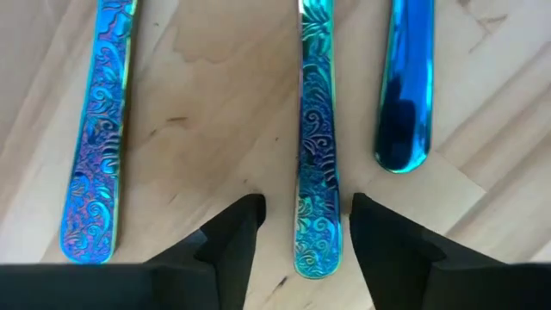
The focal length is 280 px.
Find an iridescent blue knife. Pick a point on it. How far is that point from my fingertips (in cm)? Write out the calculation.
Where the fingertips would meet: pixel (303, 206), depth ≈ 11.0 cm
Iridescent blue knife: pixel (405, 124), depth ≈ 9.0 cm
Ahead = object depth − fingertip depth = 9.0 − 11.0 = -2.0 cm
Right of the fingertips ≈ 3.1 cm
Down from the fingertips ≈ -3.0 cm
Distance = √(ahead² + right² + down²) = √((-2.0)² + 3.1² + (-3.0)²) = 4.8 cm
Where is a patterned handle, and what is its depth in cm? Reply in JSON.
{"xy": [89, 222], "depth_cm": 9.9}
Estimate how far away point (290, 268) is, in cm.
11.5
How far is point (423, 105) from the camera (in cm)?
8.8
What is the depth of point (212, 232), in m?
0.072
